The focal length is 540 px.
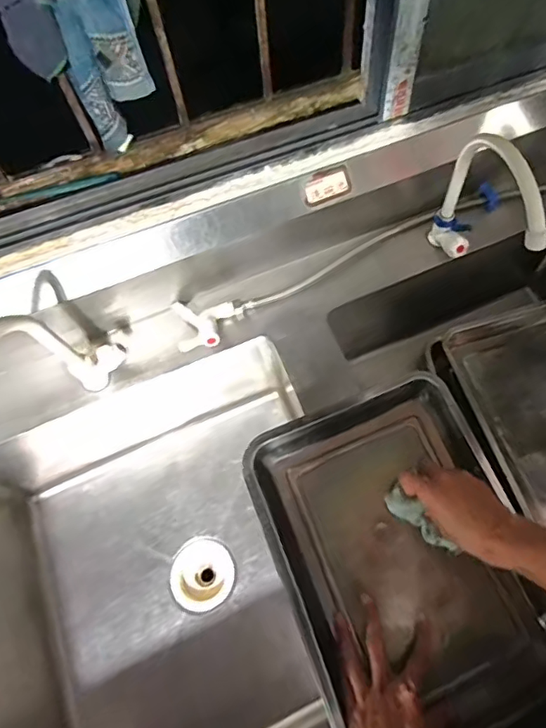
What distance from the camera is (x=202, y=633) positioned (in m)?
1.018

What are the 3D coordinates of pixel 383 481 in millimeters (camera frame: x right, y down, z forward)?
(151, 156, 743)

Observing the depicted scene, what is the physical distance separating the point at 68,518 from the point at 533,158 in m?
1.067

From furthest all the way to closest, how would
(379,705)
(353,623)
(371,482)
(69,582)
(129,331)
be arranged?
1. (69,582)
2. (129,331)
3. (371,482)
4. (353,623)
5. (379,705)

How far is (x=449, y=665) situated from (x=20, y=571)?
66.8cm

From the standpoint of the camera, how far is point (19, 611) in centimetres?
90.9

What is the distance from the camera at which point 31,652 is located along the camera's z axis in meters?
0.893

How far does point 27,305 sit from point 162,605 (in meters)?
0.554

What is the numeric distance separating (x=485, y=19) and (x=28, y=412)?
2.908ft

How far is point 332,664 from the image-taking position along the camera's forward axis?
25.61 inches

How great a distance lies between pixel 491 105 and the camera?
747 mm

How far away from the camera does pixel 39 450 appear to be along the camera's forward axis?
102.5cm

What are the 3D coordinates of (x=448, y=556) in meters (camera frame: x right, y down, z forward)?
(0.223, 0.239, 0.697)

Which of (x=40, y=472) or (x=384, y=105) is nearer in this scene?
(x=384, y=105)

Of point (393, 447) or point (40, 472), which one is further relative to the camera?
point (40, 472)

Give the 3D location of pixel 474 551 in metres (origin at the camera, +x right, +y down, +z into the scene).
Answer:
(0.216, 0.197, 0.585)

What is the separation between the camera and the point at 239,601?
1.000m

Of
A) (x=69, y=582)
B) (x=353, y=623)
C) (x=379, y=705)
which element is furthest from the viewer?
(x=69, y=582)

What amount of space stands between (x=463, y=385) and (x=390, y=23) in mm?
597

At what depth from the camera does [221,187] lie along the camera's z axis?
0.715 metres

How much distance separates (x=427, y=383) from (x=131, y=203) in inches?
18.74

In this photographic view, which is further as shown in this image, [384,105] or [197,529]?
[197,529]

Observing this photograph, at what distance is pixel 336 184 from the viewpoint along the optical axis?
29.22 inches
